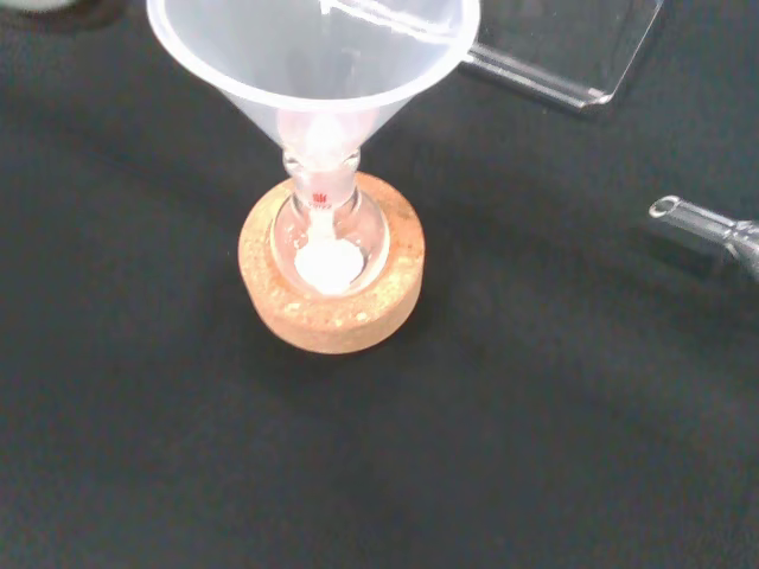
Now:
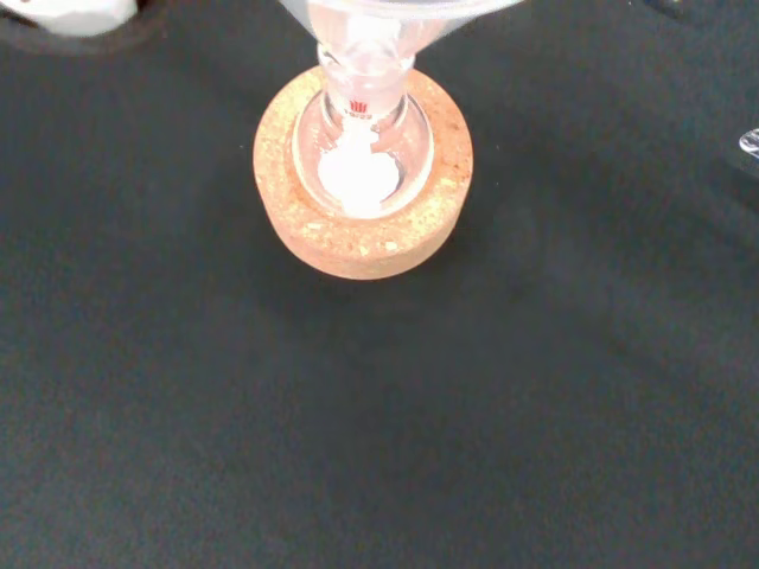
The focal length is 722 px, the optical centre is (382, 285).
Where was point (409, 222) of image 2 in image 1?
[375, 295]
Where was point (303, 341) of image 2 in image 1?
[292, 412]
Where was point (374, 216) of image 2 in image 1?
[345, 294]
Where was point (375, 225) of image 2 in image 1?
[346, 301]
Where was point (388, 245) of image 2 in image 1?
[359, 316]
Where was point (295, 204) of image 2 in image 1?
[277, 289]
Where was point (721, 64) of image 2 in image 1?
[626, 152]
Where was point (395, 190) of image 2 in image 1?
[361, 271]
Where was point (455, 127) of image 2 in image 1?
[406, 216]
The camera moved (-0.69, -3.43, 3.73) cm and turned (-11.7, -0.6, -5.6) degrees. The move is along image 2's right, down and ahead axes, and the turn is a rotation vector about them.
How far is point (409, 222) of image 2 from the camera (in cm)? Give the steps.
Same point in image 1: (375, 295)
Lens distortion: small
Without the rotation = (375, 295) rotated by (11.7, 0.6, 5.6) degrees = (389, 146)
Shift in y = 146 - 222 = -76 px
Pixels from centre = 146 - 285 = -139 px
Depth = (focal length · move down - pixels from centre · move ahead) / shift = (722 · (-3.43) - (-139) · 3.73) / (-76) = (-2476.46 - (-518.47)) / (-76) = -1957.99 / (-76) = 25.8 cm
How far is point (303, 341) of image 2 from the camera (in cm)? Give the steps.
Same point in image 1: (292, 412)
Lens distortion: small
Without the rotation = (292, 412) rotated by (11.7, 0.6, 5.6) degrees = (296, 255)
Shift in y = 255 - 341 = -86 px
Pixels from centre = 255 - 285 = -30 px
Depth = (focal length · move down - pixels from centre · move ahead) / shift = (722 · (-3.43) - (-30) · 3.73) / (-86) = (-2476.46 - (-111.9)) / (-86) = -2364.56 / (-86) = 27.5 cm
